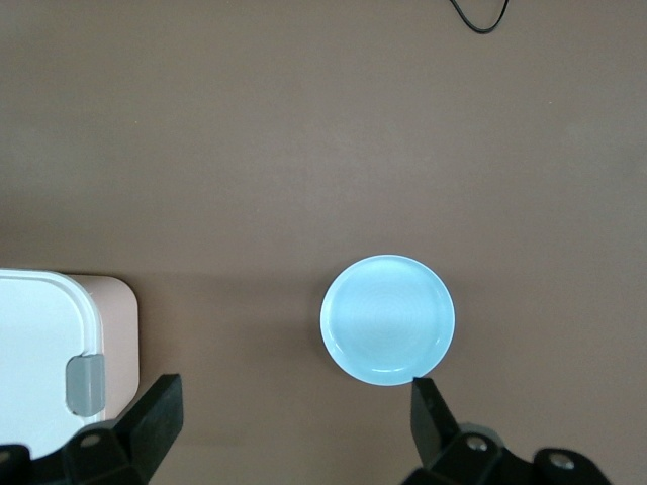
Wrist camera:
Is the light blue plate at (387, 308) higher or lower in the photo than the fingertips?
The light blue plate at (387, 308) is higher in the photo.
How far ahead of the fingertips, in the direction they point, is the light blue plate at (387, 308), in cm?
Along the gripper's pointing direction, the light blue plate lies ahead of the fingertips by 38.1 centimeters.
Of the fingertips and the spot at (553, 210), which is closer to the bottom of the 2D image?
The fingertips are closer to the bottom edge than the spot at (553, 210).
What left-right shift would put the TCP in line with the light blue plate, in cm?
The lateral offset of the light blue plate from the gripper fingertips is 10.1 centimeters to the right.
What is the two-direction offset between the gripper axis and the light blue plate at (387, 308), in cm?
The sideways and vertical offset from the gripper's axis to the light blue plate at (387, 308) is 10.1 centimeters to the right and 7.6 centimeters down.
